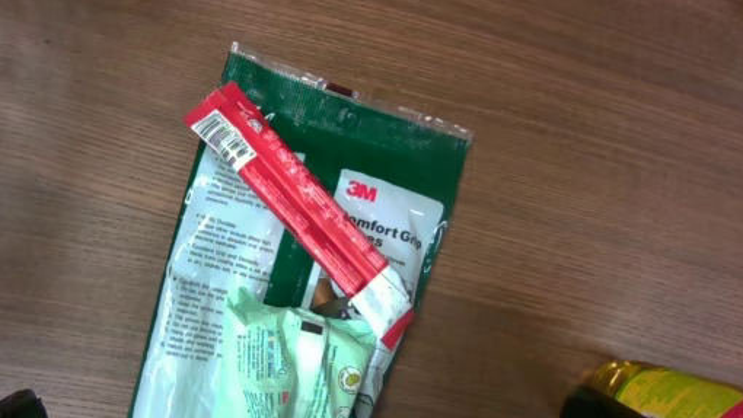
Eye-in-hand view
Question: If someone blew on the small bottle at column 714, row 415 from the side facing away from the middle of the photo, which way would it drift in the image, right or left?
Answer: left

Question: With x increasing to the right across the image, is the x-coordinate of the green packet at column 296, row 353 less than that of the small bottle at column 714, row 415?
Answer: yes

